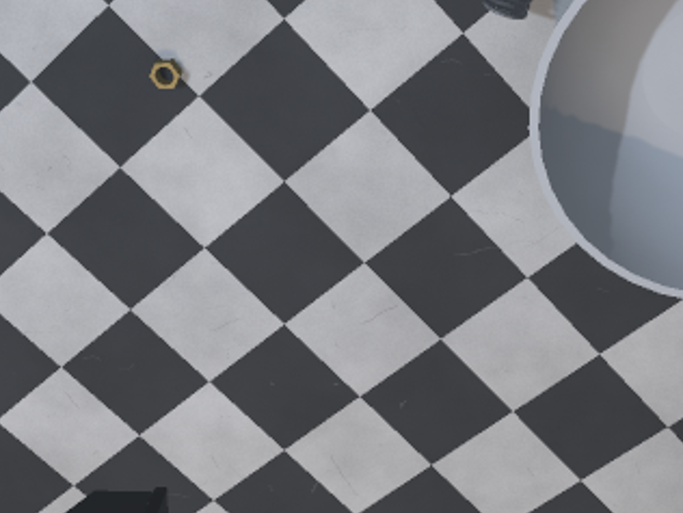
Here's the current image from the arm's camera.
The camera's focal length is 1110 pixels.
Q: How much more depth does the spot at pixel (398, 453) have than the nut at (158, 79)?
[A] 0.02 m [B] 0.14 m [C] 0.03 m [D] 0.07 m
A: D
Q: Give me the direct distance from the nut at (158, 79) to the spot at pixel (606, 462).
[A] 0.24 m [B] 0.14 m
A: A
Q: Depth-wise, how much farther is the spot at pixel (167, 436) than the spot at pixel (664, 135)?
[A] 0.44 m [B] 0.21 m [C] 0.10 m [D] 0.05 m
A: C
